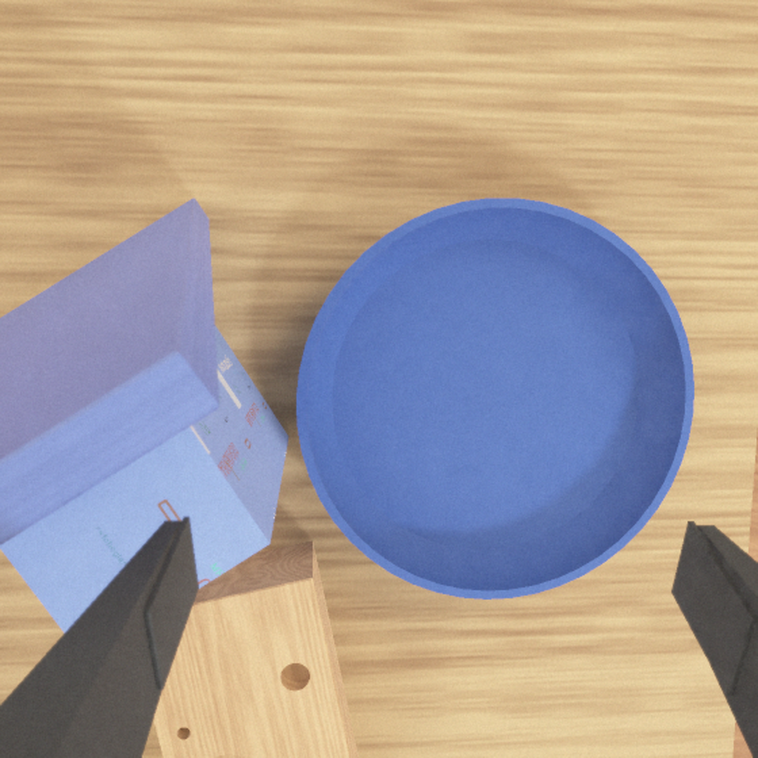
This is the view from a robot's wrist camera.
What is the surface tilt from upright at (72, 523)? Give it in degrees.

90

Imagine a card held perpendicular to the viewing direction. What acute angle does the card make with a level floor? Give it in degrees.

9

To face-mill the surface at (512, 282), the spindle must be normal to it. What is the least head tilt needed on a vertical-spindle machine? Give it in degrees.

0

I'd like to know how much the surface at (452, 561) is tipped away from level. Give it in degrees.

53

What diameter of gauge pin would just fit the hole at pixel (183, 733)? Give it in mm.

5

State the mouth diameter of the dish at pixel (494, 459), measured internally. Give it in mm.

141

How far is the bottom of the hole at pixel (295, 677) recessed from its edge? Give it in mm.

6

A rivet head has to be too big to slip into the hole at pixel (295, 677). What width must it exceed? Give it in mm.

10

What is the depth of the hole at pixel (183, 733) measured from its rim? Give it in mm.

4

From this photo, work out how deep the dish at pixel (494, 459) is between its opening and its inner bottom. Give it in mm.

18

